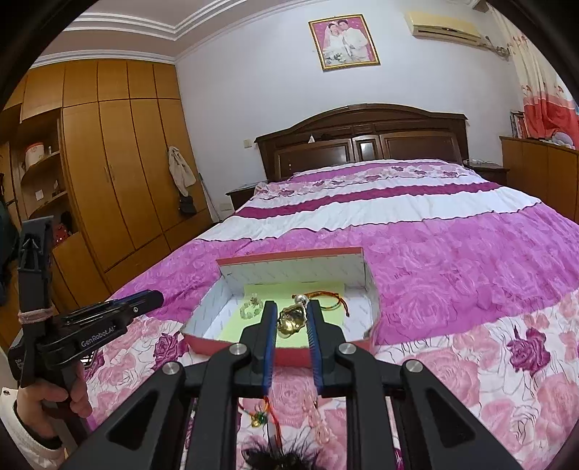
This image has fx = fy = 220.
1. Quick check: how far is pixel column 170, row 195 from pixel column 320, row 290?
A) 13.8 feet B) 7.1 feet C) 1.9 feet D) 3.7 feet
B
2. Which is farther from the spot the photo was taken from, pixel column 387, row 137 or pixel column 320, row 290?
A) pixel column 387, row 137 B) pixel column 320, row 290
A
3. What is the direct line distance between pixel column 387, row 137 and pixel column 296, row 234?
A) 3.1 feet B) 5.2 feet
B
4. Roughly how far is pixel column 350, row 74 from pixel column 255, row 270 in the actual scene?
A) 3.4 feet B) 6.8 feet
B
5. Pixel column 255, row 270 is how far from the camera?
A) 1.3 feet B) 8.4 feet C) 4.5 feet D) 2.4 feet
A
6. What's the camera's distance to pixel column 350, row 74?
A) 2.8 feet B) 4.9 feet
B
